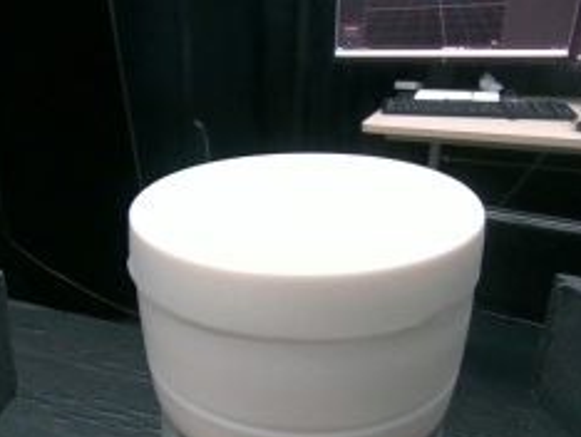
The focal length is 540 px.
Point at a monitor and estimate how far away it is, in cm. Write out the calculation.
Pixel: (430, 6)
Endpoints: (338, 6), (579, 6)
Span in pixels = 579 - 338 = 241 px
Actual span ≈ 73.6 cm
Distance = focal length × actual span / span in pixels = 540 × 73.6 / 241 = 164.9 cm
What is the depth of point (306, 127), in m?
2.354
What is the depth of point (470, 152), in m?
1.949
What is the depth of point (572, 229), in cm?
63.2
